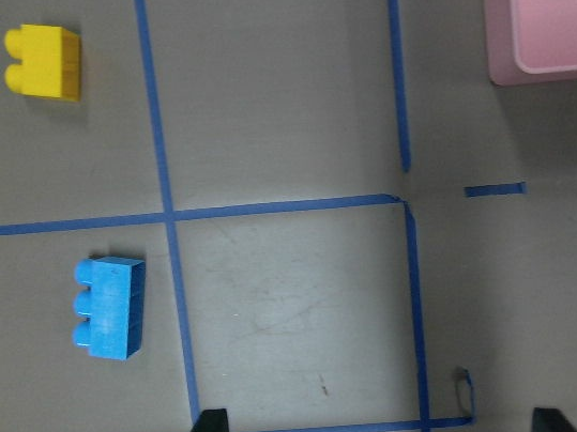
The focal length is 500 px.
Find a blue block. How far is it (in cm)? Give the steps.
Location: (110, 305)
Endpoints: (105, 358), (110, 257)
Size in pixels = √((110 - 105)² + (358 - 257)²) = 101 px
True size ≈ 9.9 cm
Distance from the camera = focal length · true size / size in pixels = 500 · 9.9 / 101 = 49.0 cm
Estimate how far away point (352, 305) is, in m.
0.508
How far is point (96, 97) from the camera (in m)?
0.484
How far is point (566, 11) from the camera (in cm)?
46.7
